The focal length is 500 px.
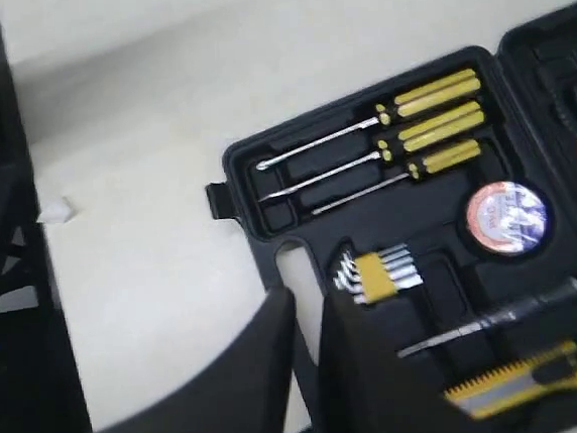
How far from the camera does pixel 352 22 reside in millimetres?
419

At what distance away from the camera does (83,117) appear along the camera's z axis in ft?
1.471

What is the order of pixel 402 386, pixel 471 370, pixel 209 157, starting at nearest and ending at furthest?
pixel 402 386, pixel 471 370, pixel 209 157

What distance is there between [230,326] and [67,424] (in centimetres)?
15.1

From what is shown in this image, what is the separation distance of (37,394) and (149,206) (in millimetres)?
172

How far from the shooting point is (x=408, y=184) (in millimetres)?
366

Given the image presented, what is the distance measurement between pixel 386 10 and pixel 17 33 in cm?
34.6

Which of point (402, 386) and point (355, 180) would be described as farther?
point (355, 180)

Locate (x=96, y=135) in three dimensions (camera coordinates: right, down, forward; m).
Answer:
(-0.169, -0.071, 0.442)

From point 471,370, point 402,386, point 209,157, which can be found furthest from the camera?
point 209,157

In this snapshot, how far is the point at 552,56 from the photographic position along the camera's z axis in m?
0.374

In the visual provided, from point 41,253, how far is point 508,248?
1.222 ft

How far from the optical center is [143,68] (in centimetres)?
44.6

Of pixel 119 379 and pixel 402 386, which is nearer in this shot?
pixel 402 386

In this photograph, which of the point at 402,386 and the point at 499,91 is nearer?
the point at 402,386

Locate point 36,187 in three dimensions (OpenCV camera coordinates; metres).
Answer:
(-0.222, -0.026, 0.445)

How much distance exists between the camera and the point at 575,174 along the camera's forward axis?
341 millimetres

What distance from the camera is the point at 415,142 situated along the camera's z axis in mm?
372

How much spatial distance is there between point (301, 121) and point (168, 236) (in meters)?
0.144

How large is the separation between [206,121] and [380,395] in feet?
1.240

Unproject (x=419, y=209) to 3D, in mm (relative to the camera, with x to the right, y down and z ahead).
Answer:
(95, -5, 360)

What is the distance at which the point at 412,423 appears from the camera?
0.213 feet

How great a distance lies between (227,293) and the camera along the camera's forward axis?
396 millimetres
